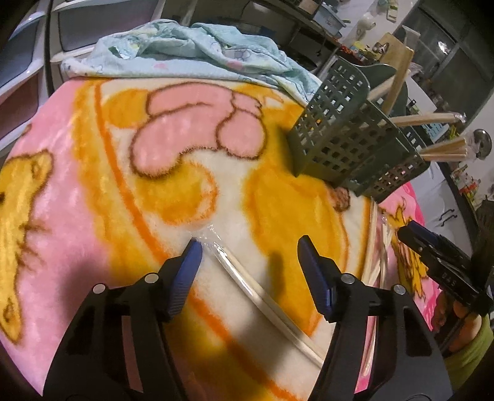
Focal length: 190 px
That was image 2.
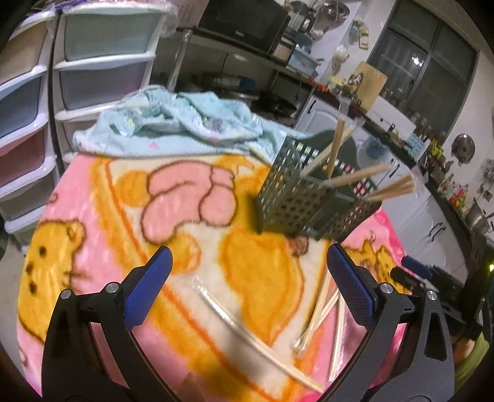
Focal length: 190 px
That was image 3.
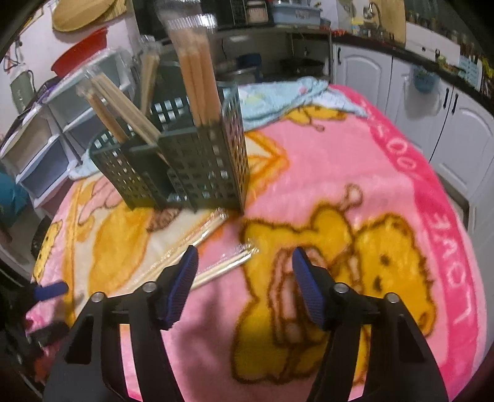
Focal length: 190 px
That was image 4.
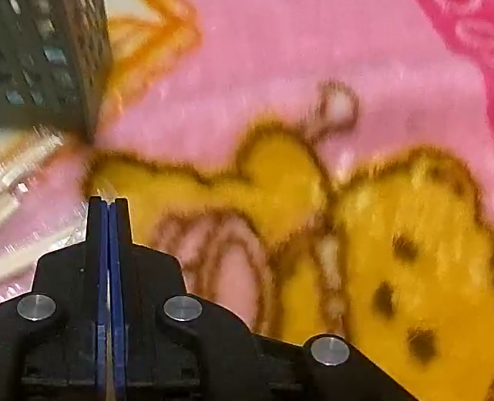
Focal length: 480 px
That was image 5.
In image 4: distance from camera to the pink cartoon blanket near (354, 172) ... 22 cm
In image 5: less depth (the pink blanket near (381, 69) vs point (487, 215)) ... point (487, 215)
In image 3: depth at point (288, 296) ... 21 cm
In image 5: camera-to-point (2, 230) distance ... 19 cm
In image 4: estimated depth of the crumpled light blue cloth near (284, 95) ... 37 cm
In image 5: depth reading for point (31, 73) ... 19 cm
